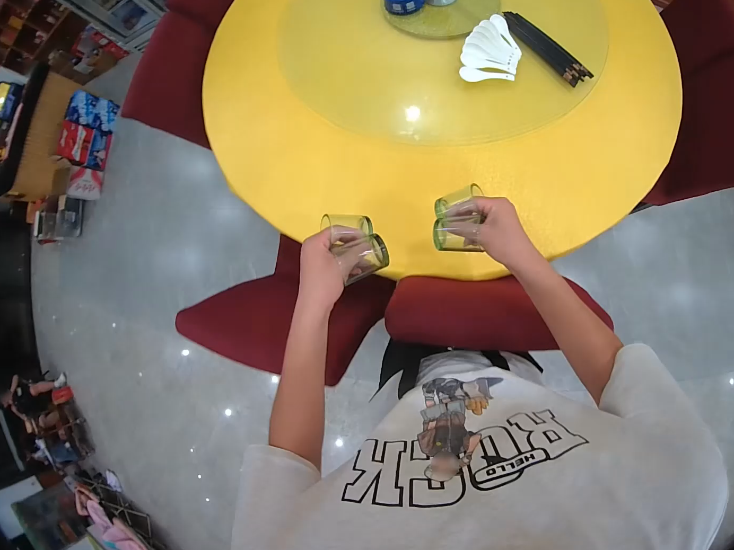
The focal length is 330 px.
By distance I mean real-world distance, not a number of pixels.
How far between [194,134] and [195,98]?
0.125 metres

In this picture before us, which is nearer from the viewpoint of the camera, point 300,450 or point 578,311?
point 578,311

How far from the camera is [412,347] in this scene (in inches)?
22.78

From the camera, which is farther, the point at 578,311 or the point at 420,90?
the point at 420,90

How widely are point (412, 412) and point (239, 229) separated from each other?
1666 mm

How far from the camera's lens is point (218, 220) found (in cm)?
180.6

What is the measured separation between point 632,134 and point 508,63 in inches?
14.19

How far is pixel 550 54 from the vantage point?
567 millimetres

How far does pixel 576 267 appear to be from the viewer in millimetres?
1344

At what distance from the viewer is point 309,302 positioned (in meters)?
0.404

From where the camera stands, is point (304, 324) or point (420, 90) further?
point (420, 90)

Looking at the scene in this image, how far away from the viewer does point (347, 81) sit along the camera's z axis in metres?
0.720

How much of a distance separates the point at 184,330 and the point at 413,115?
719 mm

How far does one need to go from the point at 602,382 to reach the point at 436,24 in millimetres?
874

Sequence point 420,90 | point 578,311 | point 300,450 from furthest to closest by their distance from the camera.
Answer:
point 420,90, point 300,450, point 578,311

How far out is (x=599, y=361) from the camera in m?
0.326

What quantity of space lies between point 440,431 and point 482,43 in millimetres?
797

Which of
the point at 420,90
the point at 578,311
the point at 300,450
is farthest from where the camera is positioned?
the point at 420,90

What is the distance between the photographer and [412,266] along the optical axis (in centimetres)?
68.3

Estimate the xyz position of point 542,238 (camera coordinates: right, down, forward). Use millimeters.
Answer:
(380, -79, 637)

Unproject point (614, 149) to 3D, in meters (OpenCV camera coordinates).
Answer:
(0.571, -0.295, 0.561)

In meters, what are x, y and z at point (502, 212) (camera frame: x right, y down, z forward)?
(0.175, -0.081, 0.393)

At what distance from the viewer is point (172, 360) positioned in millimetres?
1964
